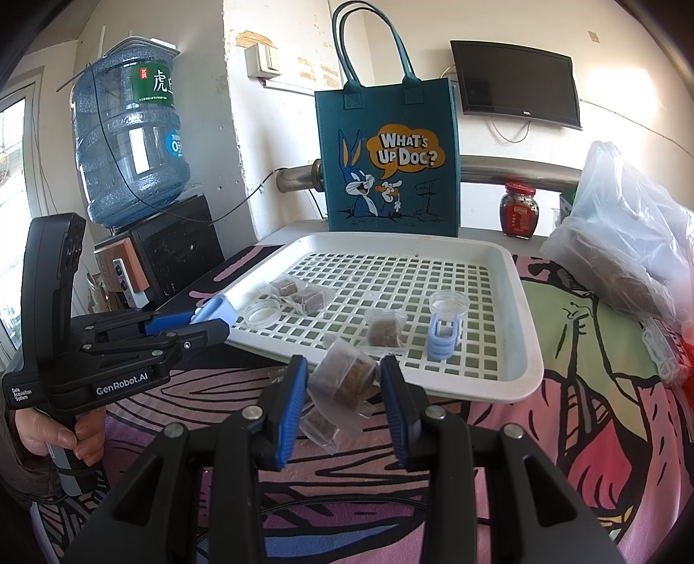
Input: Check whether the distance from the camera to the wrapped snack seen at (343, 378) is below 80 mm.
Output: No
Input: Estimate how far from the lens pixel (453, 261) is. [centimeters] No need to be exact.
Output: Roughly 33 cm
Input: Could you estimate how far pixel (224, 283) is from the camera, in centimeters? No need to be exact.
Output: Roughly 39 cm
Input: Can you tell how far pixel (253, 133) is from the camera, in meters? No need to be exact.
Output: Roughly 0.50 m
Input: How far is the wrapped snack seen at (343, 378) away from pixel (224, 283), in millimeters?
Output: Roughly 332 mm
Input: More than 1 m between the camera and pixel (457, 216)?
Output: No
